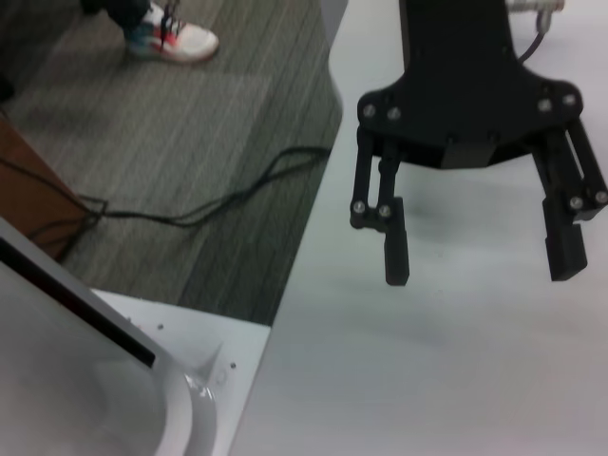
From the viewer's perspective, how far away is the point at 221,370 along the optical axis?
812 millimetres

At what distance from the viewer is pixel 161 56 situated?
1.57 metres

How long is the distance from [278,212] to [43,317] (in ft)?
2.51

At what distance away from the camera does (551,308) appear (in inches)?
10.70

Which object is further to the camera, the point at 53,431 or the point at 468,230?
the point at 53,431

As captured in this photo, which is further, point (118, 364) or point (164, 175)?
point (164, 175)

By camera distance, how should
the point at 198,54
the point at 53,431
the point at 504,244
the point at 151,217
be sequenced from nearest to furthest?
1. the point at 504,244
2. the point at 53,431
3. the point at 151,217
4. the point at 198,54

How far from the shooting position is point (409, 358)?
10.76 inches

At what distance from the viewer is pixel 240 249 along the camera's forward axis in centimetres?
118.9

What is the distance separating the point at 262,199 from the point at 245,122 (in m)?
0.24

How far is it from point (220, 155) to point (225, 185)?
0.09 metres

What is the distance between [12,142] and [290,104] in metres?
0.60

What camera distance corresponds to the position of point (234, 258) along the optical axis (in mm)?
1181

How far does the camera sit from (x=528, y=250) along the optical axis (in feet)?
0.95

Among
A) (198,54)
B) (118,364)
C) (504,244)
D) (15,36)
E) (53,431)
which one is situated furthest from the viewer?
(15,36)

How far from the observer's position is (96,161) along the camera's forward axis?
1.42 metres

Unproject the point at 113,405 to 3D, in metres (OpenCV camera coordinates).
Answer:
(-0.200, 0.179, 0.591)

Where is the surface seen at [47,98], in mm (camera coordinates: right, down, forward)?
(-716, -358, 1587)

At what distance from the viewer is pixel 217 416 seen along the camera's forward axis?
779 millimetres

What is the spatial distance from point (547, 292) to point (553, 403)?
0.172 feet

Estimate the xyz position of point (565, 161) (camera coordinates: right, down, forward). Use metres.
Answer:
(0.088, -0.024, 0.200)

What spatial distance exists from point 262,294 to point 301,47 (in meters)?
0.70

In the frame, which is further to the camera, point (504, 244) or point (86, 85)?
point (86, 85)
